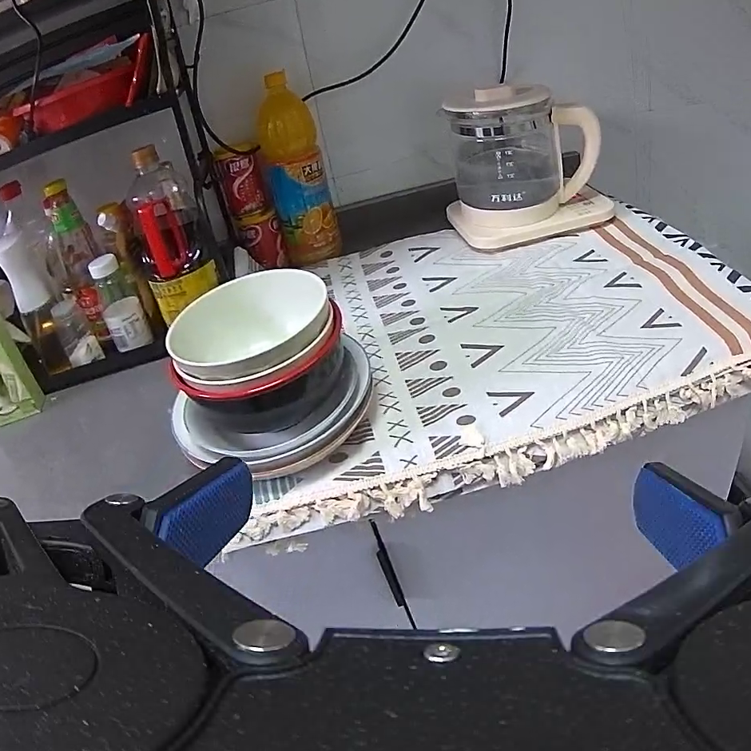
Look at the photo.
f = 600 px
Input: What depth does the camera see the orange juice bottle at (284, 127) at? Report lengths in centimetres. Reply in plain English.
Output: Judging by eye, the orange juice bottle at (284, 127) is 72.8 centimeters from the camera.
Input: Is the cream handle at (581, 116) nearer to the camera than the patterned cloth at (518, 361), or the other way round? Reply in plain English.
Output: The patterned cloth at (518, 361) and the cream handle at (581, 116) differ in depth, and the closer of them is the patterned cloth.
Input: Is the orange juice bottle at (284, 127)'s width under 5.8 centimeters? Return a boolean.
Output: False
